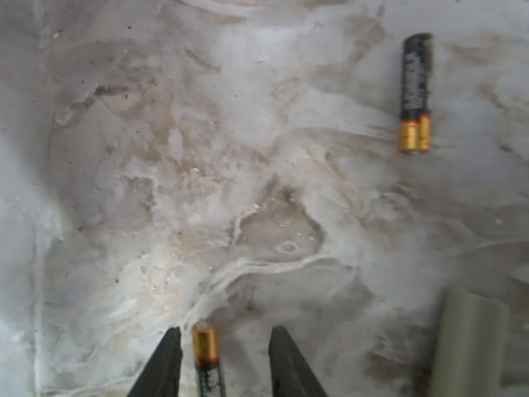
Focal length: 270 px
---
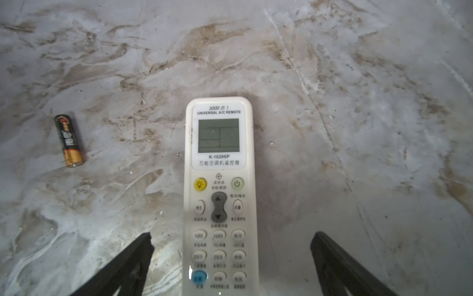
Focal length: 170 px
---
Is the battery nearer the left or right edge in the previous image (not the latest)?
Right
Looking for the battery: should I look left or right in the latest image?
Left
